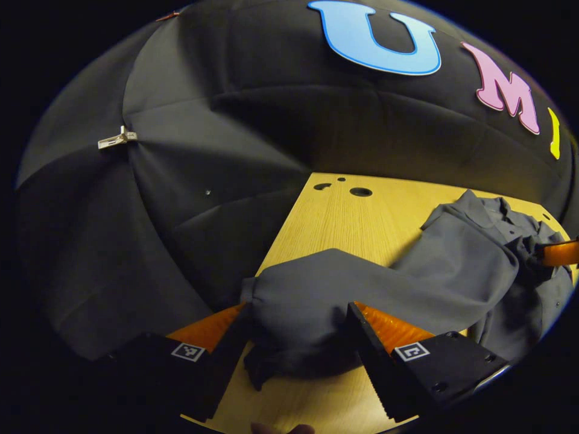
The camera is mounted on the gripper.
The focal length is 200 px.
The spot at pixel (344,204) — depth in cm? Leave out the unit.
37.3
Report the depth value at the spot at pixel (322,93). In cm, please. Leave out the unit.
35.3
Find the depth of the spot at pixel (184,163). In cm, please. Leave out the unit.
40.8
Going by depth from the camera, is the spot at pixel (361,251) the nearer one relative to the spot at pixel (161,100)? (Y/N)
Y
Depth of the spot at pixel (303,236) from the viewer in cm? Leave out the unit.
28.9
